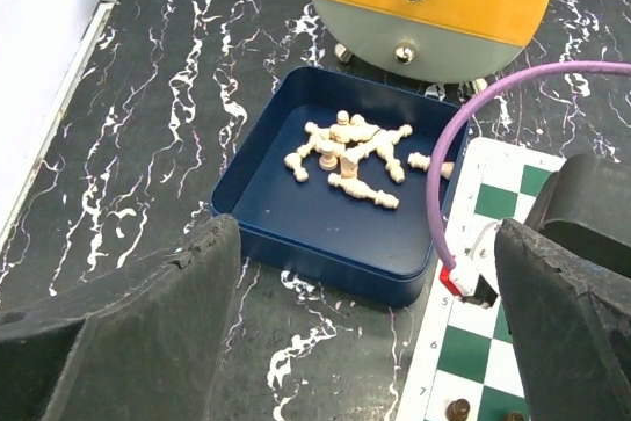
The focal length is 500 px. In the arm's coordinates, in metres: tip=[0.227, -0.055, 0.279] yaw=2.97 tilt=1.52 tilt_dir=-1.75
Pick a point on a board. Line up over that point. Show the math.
Board: pixel (463, 365)
Where the gripper would land: (351, 411)
Error right in the image ≈ 0.086 m
Error up in the image ≈ 0.032 m
Image right, in the arm's axes = (cos(yaw), sin(yaw)) = (cos(2.97), sin(2.97)) = (-0.985, 0.171)
Image up, in the arm's axes = (-sin(yaw), cos(yaw)) = (-0.171, -0.985)
Move = error right × image right + error up × image up = 0.086 × (-0.985, 0.171) + 0.032 × (-0.171, -0.985) = (-0.090, -0.017) m
New position = tip + move = (0.227, -0.055) + (-0.090, -0.017) = (0.137, -0.072) m
Distance to move = √((-0.090)² + (-0.017)²) = 0.092 m
Lined up already (within 0.02 m)? 0.092 ≥ 0.02, so no
